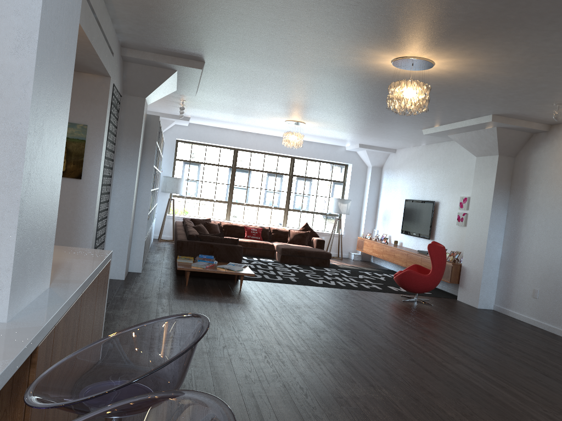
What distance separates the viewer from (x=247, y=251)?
1100 centimetres

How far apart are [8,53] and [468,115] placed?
6.91m

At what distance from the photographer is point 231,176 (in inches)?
506

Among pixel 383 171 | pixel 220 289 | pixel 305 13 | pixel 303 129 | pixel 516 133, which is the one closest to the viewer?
pixel 305 13

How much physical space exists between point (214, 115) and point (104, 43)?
5750 millimetres

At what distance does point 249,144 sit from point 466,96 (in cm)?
709

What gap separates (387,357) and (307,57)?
329 cm

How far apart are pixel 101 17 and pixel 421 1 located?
110 inches

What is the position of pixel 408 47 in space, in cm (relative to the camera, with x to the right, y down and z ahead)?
(123, -156, 468)

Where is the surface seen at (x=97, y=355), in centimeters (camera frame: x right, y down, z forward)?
(-59, 47, 158)

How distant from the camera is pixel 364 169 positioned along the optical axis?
43.6ft

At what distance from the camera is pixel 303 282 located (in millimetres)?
8376

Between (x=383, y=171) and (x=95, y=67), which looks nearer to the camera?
(x=95, y=67)

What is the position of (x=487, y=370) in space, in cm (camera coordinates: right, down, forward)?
(199, 154, 470)

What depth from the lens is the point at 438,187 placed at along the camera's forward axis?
10.2 metres

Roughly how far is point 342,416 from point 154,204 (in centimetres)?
735

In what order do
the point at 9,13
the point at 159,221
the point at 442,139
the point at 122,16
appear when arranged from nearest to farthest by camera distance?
1. the point at 9,13
2. the point at 122,16
3. the point at 442,139
4. the point at 159,221

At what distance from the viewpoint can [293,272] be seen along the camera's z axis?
9.43m

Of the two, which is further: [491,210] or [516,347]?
[491,210]

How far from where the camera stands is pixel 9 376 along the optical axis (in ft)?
4.43

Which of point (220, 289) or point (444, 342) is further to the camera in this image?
point (220, 289)

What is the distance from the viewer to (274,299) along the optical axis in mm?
6723

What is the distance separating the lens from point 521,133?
7.62 metres
